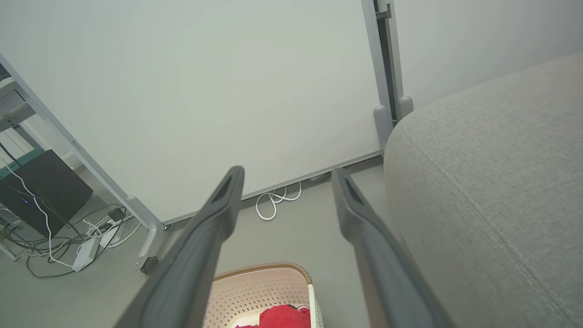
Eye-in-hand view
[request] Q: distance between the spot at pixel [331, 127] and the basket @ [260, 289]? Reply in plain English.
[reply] Close to 50.8 centimetres.
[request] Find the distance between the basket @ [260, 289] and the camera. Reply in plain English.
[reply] It's 51.6 centimetres away.
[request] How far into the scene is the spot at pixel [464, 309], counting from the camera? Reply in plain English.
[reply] Estimated at 23.6 centimetres.
